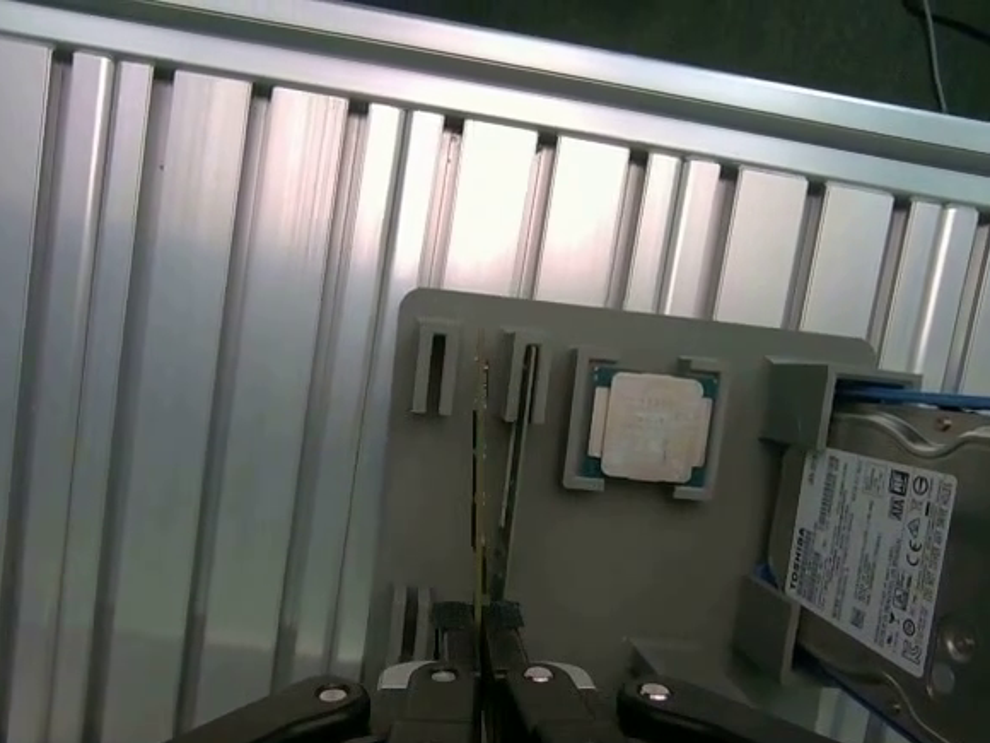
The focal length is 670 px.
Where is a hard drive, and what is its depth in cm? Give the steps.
Location: (873, 547)
Edges: (879, 405), (879, 711)
Span in pixels = 711 − 405 = 306 px
Physical span ≈ 10.2 cm
Distance from the camera = focal length × physical span / span in pixels = 670 × 10.2 / 306 = 22.3 cm
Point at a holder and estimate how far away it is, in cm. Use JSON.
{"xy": [615, 581], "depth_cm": 28.9}
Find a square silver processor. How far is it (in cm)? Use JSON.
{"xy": [651, 429], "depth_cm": 27.2}
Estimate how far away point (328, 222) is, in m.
0.279
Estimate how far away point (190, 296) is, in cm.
27.9
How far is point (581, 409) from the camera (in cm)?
27.2
